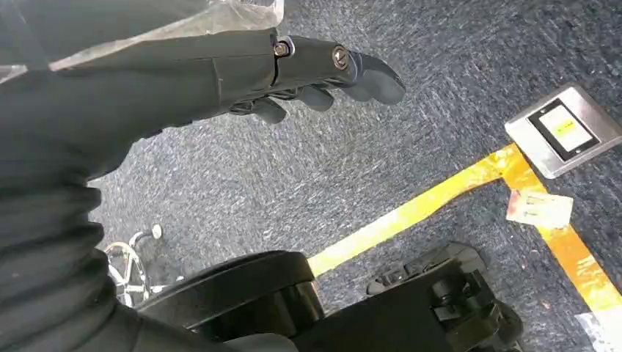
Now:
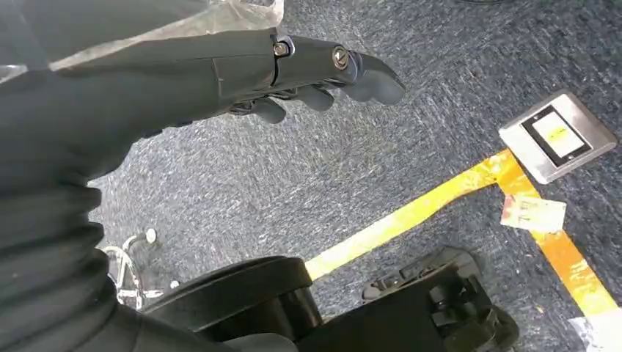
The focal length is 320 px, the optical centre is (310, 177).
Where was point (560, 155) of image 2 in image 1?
[567, 149]
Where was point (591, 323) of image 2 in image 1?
[598, 319]
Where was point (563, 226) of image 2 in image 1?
[570, 221]
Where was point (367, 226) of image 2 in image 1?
[371, 221]
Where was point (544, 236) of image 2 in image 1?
[550, 232]
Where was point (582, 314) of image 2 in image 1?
[589, 310]
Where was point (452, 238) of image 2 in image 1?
[457, 234]
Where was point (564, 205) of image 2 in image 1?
[571, 200]
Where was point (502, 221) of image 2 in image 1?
[508, 217]
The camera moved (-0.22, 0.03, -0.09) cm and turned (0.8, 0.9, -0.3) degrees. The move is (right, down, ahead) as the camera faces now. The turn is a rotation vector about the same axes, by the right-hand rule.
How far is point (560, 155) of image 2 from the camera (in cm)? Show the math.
Same point in image 1: (567, 149)
Lens distortion: small
Corrected for the turn = (567, 149) rotated by (-0.8, -0.9, 0.3) degrees = (559, 155)
Disparity in x = 559 − 560 = -1 px, too small to triangulate
Depth by eye ≈ 50.9 cm
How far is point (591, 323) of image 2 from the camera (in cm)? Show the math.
Same point in image 1: (598, 319)
Lens distortion: small
Corrected for the turn = (598, 319) rotated by (-0.8, -0.9, 0.3) degrees = (590, 324)
Disparity in x = 590 − 591 = -1 px, too small to triangulate
Depth by eye ≈ 47.2 cm
